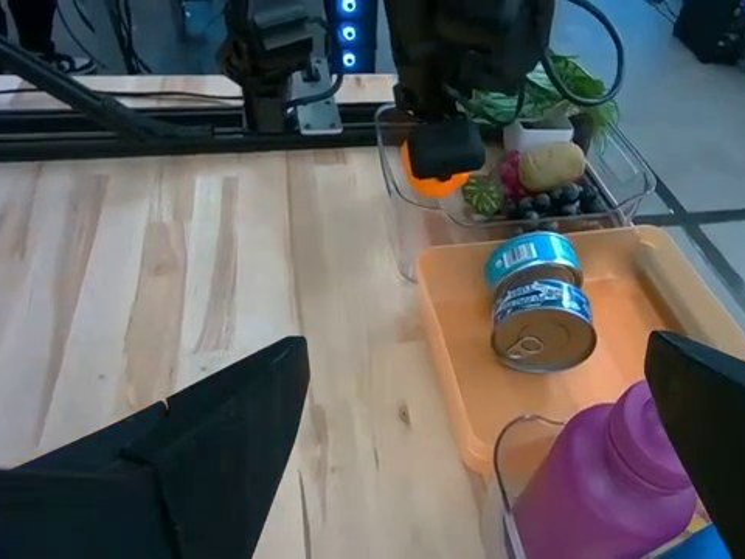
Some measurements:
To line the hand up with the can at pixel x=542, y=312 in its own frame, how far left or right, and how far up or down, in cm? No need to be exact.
right 7 cm; down 11 cm

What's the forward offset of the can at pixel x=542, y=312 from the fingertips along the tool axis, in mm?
261 mm

